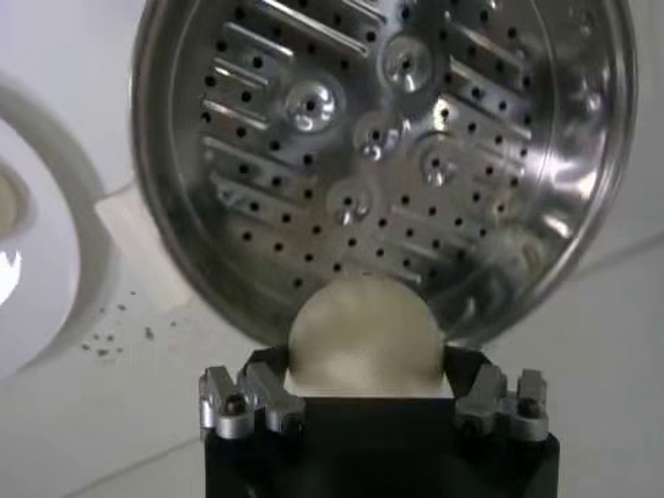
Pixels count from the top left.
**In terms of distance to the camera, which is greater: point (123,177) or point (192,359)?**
point (192,359)

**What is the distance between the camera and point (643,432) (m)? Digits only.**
0.641

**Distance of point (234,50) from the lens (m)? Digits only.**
0.278

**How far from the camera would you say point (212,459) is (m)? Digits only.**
0.135

